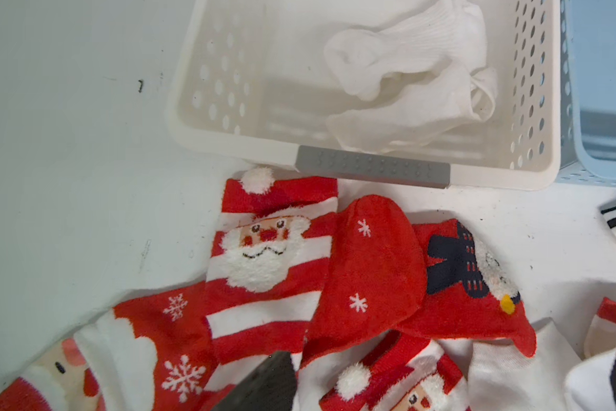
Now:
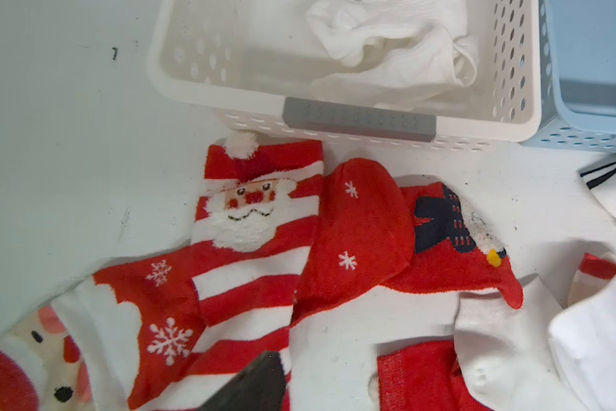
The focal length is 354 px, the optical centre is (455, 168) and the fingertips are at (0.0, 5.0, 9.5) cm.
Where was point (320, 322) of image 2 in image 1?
[330, 365]
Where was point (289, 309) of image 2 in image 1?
[298, 352]
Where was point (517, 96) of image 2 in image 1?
[536, 137]
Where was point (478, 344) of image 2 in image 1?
[494, 400]
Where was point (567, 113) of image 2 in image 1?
[588, 160]
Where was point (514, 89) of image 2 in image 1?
[532, 129]
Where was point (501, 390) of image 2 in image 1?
out of view
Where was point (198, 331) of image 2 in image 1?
[210, 369]
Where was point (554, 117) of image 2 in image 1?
[573, 162]
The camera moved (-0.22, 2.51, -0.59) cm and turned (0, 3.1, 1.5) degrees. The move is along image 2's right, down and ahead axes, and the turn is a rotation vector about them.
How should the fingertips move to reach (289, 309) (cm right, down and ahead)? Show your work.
Same point in image 1: (298, 352)
Lens distortion: small
With the camera's turn undone = (298, 352) rotated by (0, -3.1, -1.5) degrees = (280, 361)
Shift in y = 361 - 309 = 52 px
Pixels from centre = 361 - 168 = 193 px
Depth = (focal length * move down - pixels from centre * move ahead) / shift = (354 * 2.51 - 193 * (-0.59)) / 52 = (888.54 - (-113.87)) / 52 = 1002.41 / 52 = 19.3 cm
Right of the camera: about -9.0 cm
Down from the camera: about 7.2 cm
Offset = (right, down, depth) - fingertips = (-9.0, 7.2, 19.3) - (0.0, 5.0, 9.5) = (-9.0, 2.2, 9.8) cm
Would the fingertips close on that exact spot? no
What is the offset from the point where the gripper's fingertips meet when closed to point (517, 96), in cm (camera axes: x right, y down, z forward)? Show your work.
Same point in image 1: (536, 137)
Lens distortion: small
With the camera's turn undone = (536, 137) rotated by (0, -3.1, -1.5) degrees = (515, 135)
Shift in y = 135 - 96 = 39 px
Pixels from centre = 135 - 168 = -33 px
Depth = (focal length * move down - pixels from centre * move ahead) / shift = (354 * 2.51 - (-33) * (-0.59)) / 39 = (888.54 - 19.47) / 39 = 869.07 / 39 = 22.3 cm
Right of the camera: about 3.9 cm
Down from the camera: about -4.2 cm
Offset = (right, down, depth) - fingertips = (3.9, -4.2, 22.3) - (0.0, 5.0, 9.5) = (3.9, -9.2, 12.8) cm
Would the fingertips close on that exact spot? no
